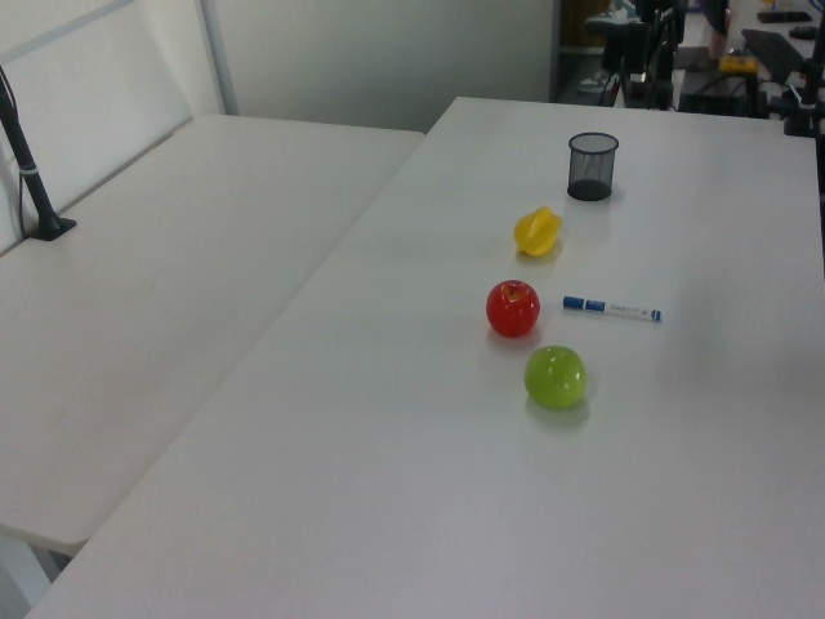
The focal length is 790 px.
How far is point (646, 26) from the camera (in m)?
0.98
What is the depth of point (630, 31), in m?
0.99
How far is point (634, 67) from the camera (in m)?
1.01
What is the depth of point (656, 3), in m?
0.99
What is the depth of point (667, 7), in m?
0.99
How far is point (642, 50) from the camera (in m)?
1.00
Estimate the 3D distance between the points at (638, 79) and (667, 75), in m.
0.10
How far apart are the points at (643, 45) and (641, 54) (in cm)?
1.1
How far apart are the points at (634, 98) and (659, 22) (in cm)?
9.8
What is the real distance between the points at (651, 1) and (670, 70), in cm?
13.5
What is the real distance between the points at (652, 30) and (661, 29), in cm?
1.9
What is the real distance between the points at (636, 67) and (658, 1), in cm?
8.2
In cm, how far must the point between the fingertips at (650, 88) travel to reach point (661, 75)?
4.4
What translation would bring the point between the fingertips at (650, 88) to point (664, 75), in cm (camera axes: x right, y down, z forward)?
2.7, -2.5, 2.4
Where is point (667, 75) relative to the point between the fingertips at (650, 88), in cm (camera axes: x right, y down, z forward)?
3.0, -2.4, 2.2
